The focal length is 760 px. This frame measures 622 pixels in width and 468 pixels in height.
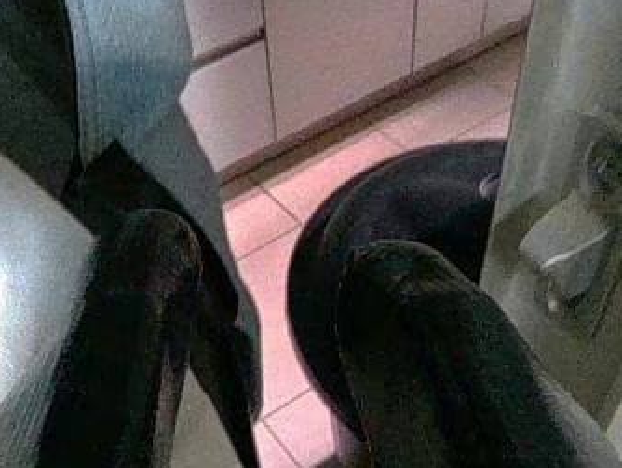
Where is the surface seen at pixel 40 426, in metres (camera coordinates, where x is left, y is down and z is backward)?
(0.022, 0.016, -0.060)

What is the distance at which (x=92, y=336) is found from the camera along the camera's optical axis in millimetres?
68

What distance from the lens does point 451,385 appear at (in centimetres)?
7.2

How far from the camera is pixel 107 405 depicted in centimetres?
6.3

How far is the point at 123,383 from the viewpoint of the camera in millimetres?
65

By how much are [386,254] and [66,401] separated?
49mm

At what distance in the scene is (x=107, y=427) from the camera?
61mm

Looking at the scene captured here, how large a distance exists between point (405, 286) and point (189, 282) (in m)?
0.025

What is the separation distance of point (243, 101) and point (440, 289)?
862mm

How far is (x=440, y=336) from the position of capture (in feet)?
0.253

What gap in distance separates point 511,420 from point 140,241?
45 millimetres

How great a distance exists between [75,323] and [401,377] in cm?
3.4

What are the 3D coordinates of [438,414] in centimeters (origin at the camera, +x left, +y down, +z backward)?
(-1.1, 1.6, -7.2)

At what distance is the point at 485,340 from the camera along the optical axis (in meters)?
0.075

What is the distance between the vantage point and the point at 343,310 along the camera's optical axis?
11.2cm

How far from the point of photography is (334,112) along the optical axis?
103.5 centimetres

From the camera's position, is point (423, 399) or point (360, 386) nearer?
point (423, 399)

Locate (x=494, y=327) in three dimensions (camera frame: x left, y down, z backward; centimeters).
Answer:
(-1.8, 0.9, -7.8)

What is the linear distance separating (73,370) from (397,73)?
1043 mm
